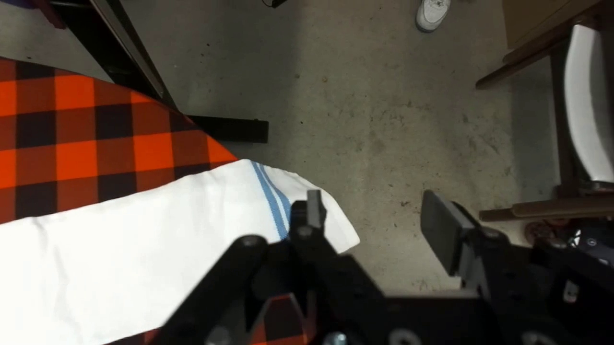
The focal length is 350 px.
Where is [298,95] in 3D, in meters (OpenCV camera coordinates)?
(-0.031, -0.272, 1.229)

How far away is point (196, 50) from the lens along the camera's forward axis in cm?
121.6

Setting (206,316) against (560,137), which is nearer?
(206,316)

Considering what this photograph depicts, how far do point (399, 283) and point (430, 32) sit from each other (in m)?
0.949

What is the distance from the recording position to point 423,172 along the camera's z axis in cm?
123.6

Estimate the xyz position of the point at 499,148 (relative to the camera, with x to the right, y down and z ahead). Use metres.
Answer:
(0.713, -0.090, 1.308)

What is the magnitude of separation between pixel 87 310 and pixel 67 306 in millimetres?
20

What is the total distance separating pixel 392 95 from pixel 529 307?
126.9 centimetres

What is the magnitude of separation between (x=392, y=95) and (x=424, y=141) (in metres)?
0.205

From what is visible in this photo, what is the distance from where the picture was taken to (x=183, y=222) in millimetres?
384

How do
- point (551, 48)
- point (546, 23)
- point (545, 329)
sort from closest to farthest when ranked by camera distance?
point (545, 329) < point (551, 48) < point (546, 23)

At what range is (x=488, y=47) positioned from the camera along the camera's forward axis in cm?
139.3

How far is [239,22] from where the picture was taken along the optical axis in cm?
126.0

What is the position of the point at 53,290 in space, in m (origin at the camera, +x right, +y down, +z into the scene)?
(-0.255, 0.119, 0.355)

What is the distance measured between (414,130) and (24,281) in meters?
1.162

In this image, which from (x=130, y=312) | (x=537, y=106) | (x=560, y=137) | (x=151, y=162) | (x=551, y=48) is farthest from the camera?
(x=537, y=106)

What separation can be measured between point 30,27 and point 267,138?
0.882 m

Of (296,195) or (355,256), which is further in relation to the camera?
(355,256)

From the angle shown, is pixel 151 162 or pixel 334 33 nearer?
pixel 151 162

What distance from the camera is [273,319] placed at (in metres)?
0.380

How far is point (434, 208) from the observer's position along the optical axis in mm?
156

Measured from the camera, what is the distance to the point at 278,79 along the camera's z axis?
123.3 cm

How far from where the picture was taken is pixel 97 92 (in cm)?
40.6
